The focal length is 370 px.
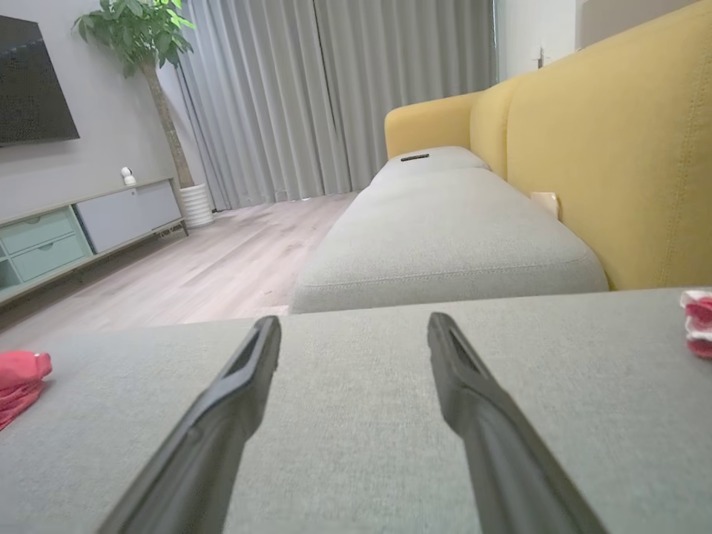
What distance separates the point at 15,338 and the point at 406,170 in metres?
1.978

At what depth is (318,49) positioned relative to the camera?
352.2 cm

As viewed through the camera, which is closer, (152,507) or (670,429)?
(152,507)

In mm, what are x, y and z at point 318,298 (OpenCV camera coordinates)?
(-69, 58, 667)

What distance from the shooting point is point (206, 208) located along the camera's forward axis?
139.45 inches

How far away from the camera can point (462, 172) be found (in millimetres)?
1431

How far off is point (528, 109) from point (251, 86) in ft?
10.776

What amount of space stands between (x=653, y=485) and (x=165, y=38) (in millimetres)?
3773

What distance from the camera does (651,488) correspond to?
0.596ft

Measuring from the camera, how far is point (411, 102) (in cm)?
356.9

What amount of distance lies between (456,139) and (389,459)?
2.804 meters

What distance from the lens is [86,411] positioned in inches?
12.99

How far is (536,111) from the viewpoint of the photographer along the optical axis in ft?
3.503

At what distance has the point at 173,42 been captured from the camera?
3010mm

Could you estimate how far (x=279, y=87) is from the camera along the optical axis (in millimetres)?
3698

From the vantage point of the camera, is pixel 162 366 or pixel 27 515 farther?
pixel 162 366

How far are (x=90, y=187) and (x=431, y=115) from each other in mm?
2557

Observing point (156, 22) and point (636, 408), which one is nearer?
point (636, 408)

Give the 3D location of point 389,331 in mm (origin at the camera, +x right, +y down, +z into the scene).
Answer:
(35, 69, 382)

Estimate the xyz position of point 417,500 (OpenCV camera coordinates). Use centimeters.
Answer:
(3.5, 13.2, 19.5)

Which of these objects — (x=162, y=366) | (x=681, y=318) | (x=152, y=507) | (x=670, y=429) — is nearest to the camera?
(x=152, y=507)

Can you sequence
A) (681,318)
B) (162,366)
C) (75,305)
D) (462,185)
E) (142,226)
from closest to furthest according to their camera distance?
1. (681,318)
2. (162,366)
3. (462,185)
4. (75,305)
5. (142,226)

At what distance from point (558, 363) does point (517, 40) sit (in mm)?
2848
